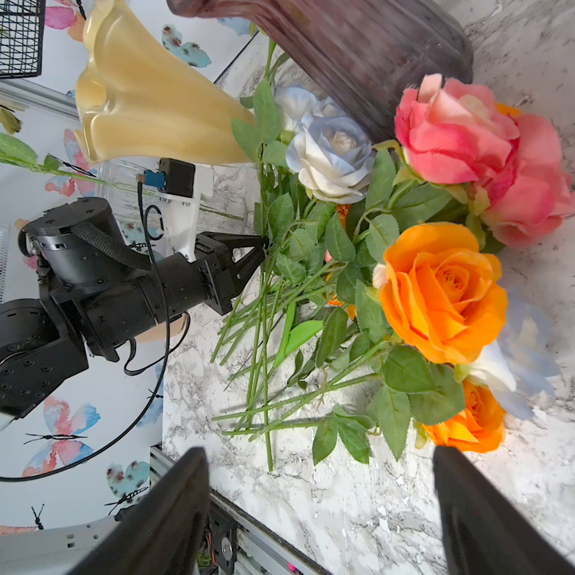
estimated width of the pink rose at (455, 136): 7.0 cm
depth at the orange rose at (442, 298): 17.3 cm
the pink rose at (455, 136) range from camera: 18.4 cm
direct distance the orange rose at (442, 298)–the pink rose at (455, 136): 8.7 cm
